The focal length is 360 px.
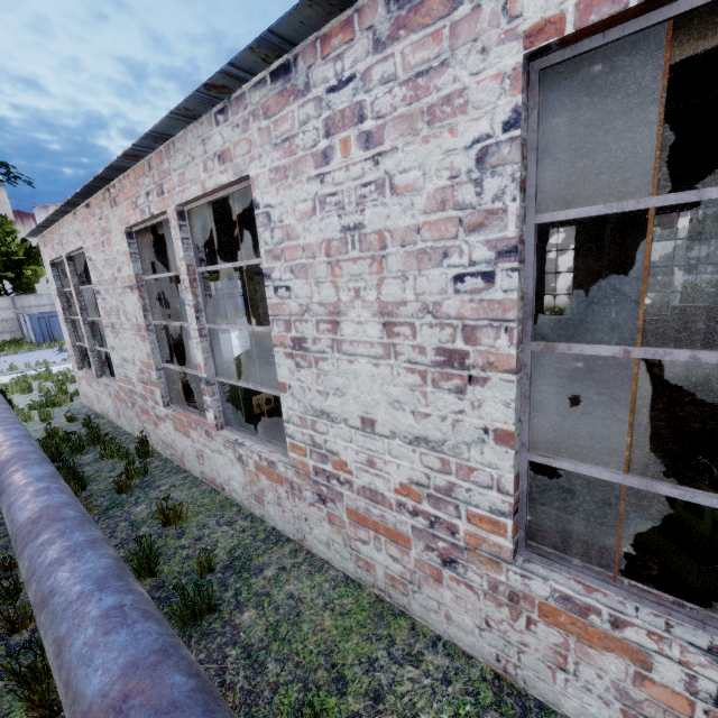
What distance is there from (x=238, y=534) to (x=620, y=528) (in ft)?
15.5

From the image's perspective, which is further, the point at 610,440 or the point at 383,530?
the point at 610,440

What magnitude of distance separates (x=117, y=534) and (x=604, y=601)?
5679 mm

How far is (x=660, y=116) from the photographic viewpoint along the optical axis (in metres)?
3.98

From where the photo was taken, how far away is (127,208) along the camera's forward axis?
5.65m

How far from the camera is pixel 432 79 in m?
2.20

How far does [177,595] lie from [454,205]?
15.4 ft

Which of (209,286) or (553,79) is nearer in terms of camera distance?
(553,79)

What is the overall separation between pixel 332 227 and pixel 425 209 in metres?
0.88

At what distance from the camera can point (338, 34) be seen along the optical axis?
255cm

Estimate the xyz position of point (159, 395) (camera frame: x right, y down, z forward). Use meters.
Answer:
(-3.67, 0.67, 6.62)

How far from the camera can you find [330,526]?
158 inches

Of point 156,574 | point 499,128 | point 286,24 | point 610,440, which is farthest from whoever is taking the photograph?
point 610,440

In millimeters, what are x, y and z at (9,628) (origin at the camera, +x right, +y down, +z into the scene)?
(-3470, 2679, 3564)

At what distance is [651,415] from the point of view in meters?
6.99

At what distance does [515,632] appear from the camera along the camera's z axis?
2.72 meters

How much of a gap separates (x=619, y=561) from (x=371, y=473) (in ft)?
9.30

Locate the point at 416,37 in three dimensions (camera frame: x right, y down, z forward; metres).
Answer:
(0.35, -1.97, 2.21)

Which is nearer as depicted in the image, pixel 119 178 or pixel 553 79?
pixel 553 79

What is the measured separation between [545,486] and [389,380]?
3413 mm

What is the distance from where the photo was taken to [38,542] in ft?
9.95

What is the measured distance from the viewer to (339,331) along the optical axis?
10.6 ft

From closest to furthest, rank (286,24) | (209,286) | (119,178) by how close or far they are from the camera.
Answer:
(286,24)
(209,286)
(119,178)
